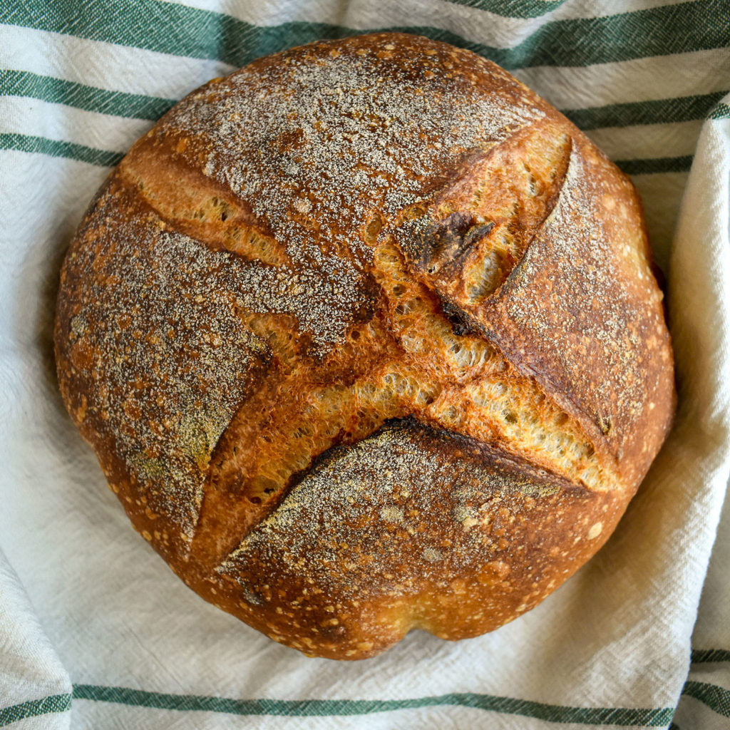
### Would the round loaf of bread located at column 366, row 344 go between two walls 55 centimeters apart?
Yes.

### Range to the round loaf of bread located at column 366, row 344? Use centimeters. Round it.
36 centimeters.

